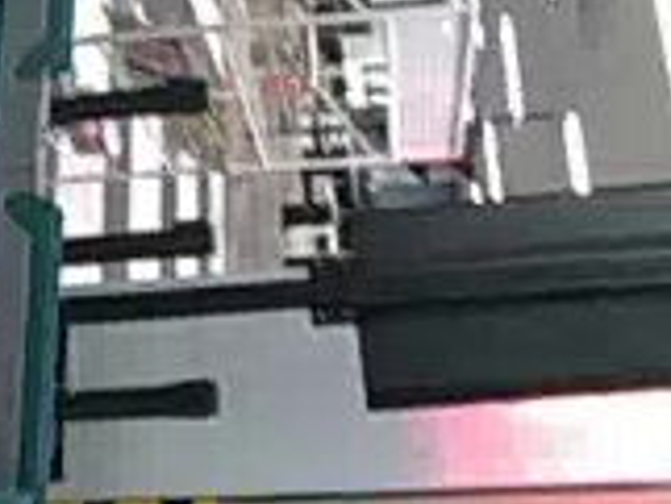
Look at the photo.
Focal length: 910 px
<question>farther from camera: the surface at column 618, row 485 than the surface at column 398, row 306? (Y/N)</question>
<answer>Y.</answer>
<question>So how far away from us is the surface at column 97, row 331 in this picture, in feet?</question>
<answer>7.6 ft.</answer>
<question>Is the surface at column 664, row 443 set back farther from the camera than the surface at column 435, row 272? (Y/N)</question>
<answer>Y.</answer>
